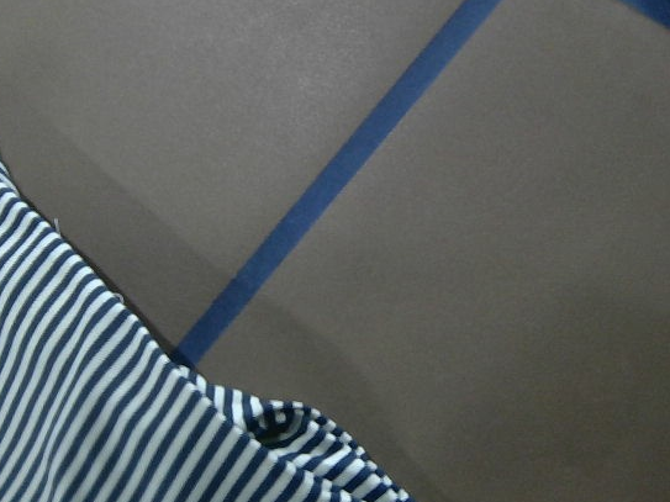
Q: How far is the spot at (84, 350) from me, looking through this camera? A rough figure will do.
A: 7 inches
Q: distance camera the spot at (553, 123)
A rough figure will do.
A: 7 inches
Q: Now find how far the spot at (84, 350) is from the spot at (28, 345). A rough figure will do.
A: 1 inch
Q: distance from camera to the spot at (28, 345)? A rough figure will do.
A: 7 inches
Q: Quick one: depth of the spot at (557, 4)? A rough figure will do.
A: 7 inches
